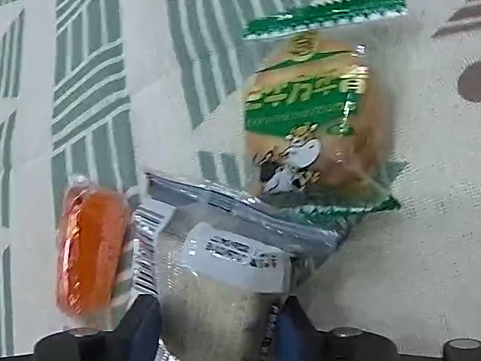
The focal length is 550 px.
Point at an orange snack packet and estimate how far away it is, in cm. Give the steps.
Location: (93, 220)
Edges: (75, 314), (100, 187)
Size in pixels = sqrt((100 - 75)**2 + (314 - 187)**2) = 129 px
Physical size ~ 5.1 cm
Depth = focal length * physical size / size in pixels = 550 * 5.1 / 129 = 21.7 cm
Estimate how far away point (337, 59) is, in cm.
16.3
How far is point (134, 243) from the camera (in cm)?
21.1
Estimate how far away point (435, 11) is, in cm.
17.0
